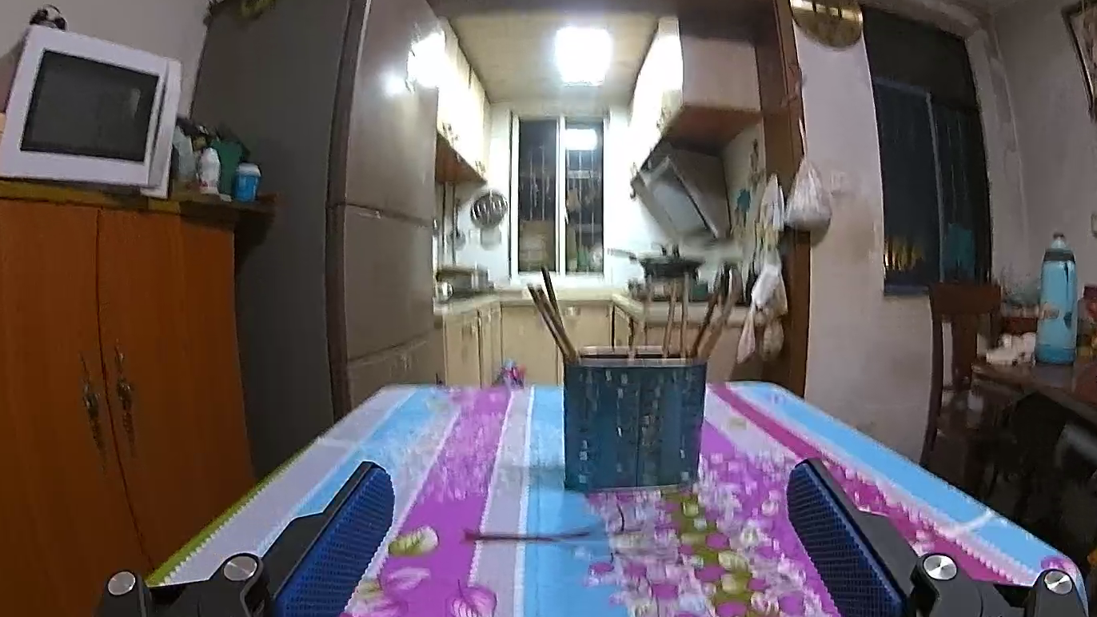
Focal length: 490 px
Does a 0.28 metres opening suffice to grasp the dark blue box-shaped holder across its width? Yes or no?
=> Yes
Tell me which of the fridge and the dark blue box-shaped holder is more distant from the lens.
=> The fridge
Checking: how far is the fridge at <321, 97> from the dark blue box-shaped holder at <632, 411>?
=> 1.017 metres
